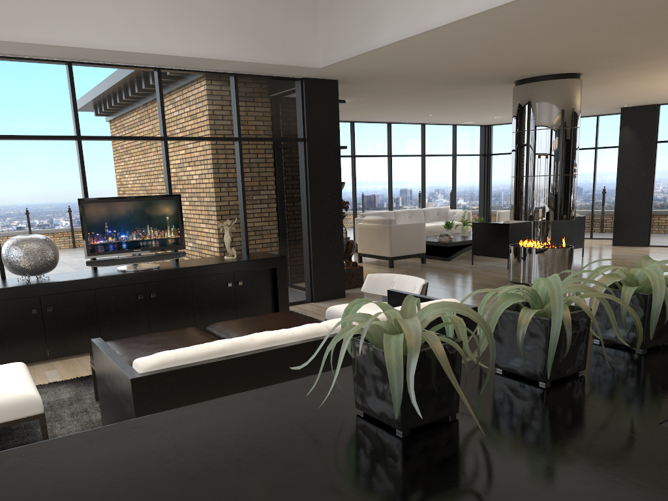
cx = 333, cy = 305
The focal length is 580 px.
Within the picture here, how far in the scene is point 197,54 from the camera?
18.3 ft

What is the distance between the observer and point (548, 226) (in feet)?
25.9

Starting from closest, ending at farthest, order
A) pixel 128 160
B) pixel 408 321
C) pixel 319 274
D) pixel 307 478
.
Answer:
pixel 307 478, pixel 408 321, pixel 128 160, pixel 319 274

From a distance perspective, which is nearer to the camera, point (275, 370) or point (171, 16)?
point (275, 370)

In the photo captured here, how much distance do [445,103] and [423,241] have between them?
2369 millimetres

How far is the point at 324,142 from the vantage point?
712 centimetres

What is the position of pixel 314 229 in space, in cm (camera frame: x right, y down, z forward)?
(-24, -96, 724)

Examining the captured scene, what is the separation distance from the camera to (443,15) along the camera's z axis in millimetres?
4721

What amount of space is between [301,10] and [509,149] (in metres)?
9.18

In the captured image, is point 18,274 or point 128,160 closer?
point 18,274

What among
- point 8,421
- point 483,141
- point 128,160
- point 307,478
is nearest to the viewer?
point 307,478

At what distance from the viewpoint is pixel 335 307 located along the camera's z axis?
5.05 meters

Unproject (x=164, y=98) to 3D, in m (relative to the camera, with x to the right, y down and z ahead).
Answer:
(-1.79, -2.19, 6.09)

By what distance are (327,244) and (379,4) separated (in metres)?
2.90

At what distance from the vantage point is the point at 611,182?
12853mm

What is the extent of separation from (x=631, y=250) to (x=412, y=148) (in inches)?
200

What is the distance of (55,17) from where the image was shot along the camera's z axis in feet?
16.0

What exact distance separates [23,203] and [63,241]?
50 cm

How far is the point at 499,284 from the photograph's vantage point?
816cm

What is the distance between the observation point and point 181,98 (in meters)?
6.19

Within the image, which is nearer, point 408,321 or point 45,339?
point 408,321

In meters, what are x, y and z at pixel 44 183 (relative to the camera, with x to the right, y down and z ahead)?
(-2.82, -1.19, 5.60)

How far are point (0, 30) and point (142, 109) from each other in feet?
4.92
